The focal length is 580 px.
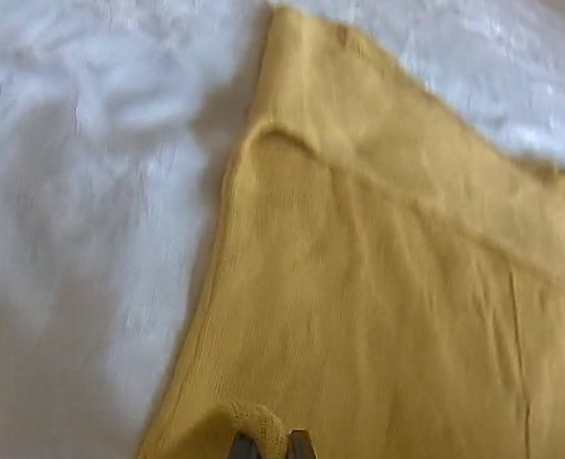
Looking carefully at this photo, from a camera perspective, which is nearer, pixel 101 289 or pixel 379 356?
pixel 101 289

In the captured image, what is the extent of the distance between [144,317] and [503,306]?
22.1cm

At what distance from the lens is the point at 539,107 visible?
1.851 feet

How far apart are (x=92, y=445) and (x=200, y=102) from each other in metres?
0.200

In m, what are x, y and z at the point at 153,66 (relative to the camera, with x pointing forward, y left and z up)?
(0.318, 0.073, 0.095)

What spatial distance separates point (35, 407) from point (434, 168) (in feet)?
0.979

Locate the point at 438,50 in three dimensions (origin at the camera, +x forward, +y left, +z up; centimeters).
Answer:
(51.6, -14.6, 17.3)

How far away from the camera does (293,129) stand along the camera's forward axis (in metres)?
0.332

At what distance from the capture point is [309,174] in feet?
1.052

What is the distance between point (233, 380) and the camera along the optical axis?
221 millimetres

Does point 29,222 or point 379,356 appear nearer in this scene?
point 29,222

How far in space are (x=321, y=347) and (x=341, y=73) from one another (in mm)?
223

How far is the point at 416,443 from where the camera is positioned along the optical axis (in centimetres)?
24.2

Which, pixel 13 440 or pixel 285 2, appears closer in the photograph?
pixel 13 440

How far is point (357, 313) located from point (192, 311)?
0.275 ft

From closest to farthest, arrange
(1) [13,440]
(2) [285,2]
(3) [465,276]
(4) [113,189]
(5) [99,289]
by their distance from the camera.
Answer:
(1) [13,440], (5) [99,289], (4) [113,189], (3) [465,276], (2) [285,2]

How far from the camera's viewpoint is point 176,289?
235 millimetres

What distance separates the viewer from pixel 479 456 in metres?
0.253

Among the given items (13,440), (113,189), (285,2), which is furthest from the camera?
(285,2)

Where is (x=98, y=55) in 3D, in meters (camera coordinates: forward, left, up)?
(0.303, 0.102, 0.100)

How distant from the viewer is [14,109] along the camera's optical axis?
25.3cm

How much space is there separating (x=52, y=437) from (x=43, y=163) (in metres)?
0.124

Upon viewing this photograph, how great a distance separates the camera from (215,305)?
0.239 m
